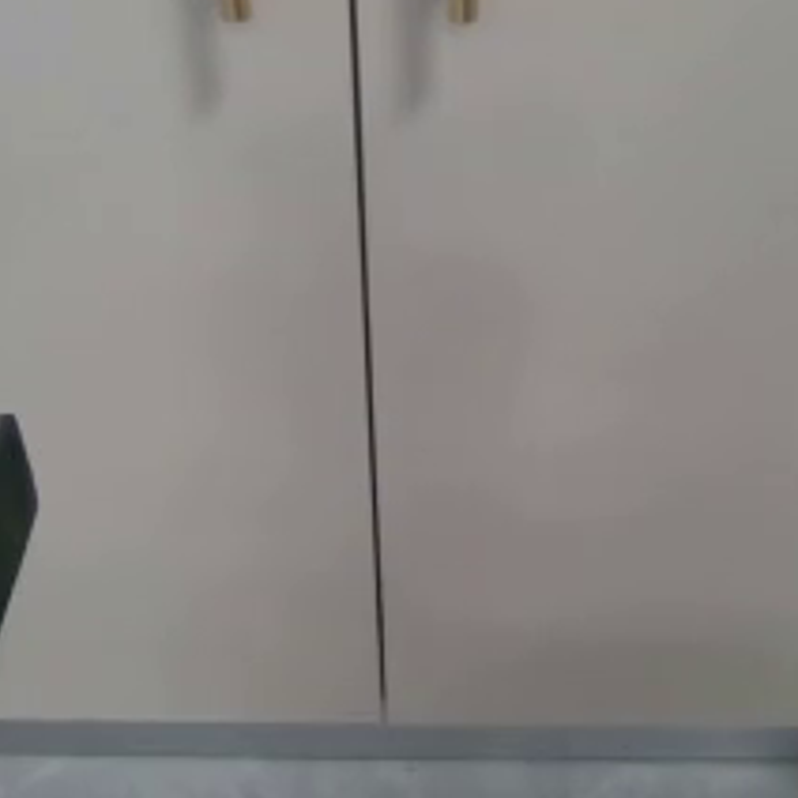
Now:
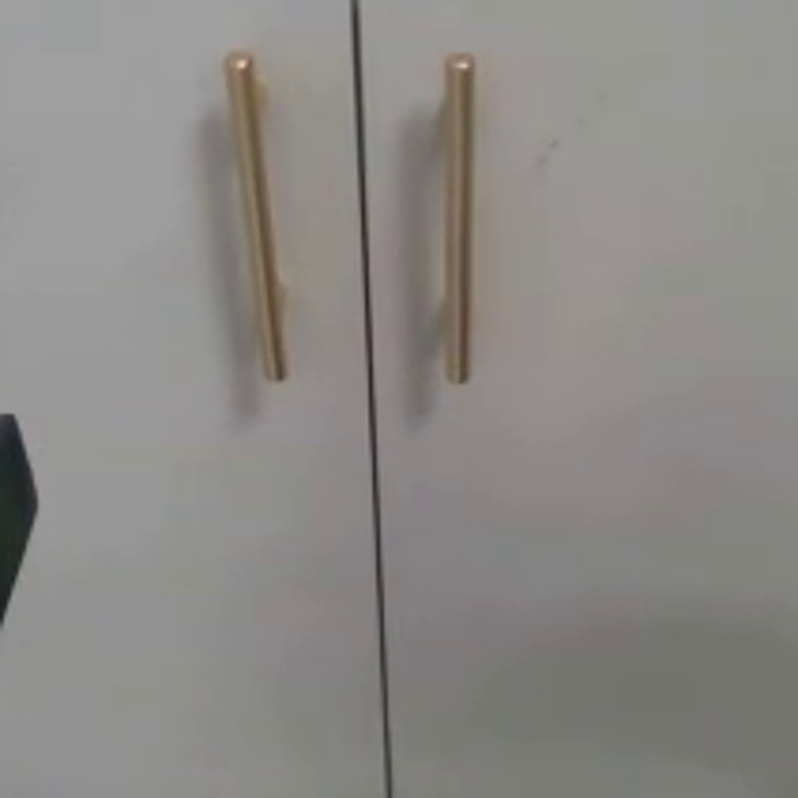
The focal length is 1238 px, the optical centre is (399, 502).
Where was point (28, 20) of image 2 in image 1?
out of view
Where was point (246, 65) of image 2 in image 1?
out of view
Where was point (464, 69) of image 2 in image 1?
out of view
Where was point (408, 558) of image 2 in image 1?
[401, 307]
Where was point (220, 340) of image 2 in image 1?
out of view
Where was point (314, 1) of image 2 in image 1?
out of view
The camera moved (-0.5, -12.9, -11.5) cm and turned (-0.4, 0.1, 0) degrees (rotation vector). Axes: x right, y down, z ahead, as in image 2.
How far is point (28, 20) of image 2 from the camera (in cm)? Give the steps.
Same point in image 1: out of view, so can't triangulate
Depth ≈ 48.9 cm
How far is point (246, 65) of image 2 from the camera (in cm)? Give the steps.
Same point in image 1: out of view, so can't triangulate
Depth ≈ 46.5 cm
